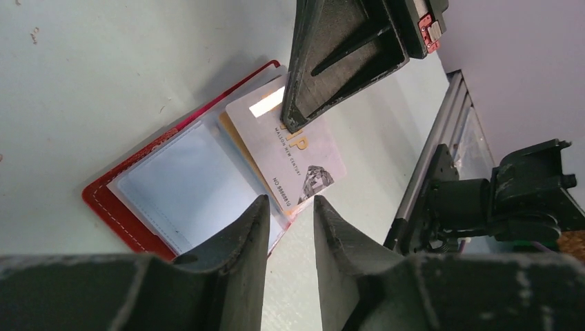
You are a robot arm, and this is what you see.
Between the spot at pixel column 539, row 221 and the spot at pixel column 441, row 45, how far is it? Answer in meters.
approx. 0.392 meters
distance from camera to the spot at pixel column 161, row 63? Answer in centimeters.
approx. 17.4 centimeters
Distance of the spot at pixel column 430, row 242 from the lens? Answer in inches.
approx. 13.8 inches
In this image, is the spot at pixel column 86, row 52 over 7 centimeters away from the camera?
yes
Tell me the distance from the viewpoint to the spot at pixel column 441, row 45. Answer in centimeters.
approx. 55.2 centimeters
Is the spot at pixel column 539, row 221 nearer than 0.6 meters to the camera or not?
yes
